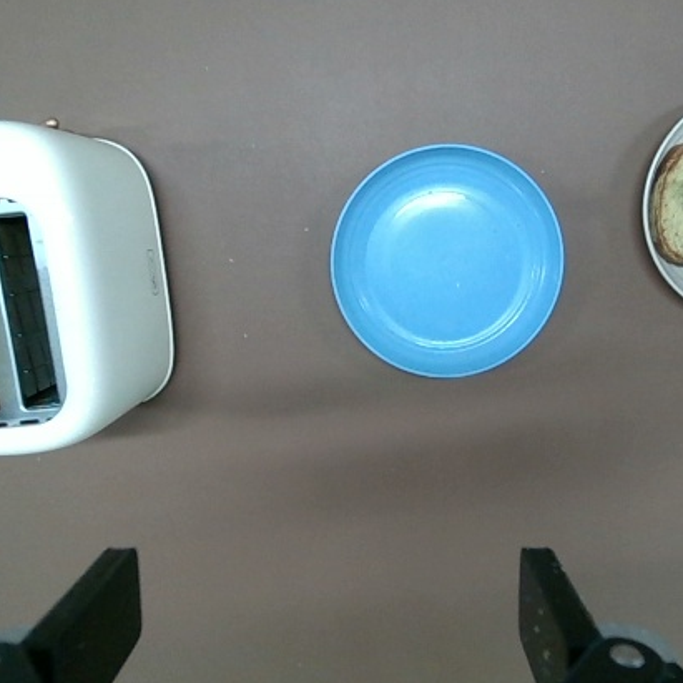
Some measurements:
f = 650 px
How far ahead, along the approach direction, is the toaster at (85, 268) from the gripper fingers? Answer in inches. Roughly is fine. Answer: 10 in forward.
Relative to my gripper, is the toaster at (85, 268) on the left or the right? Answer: Left, no doubt.
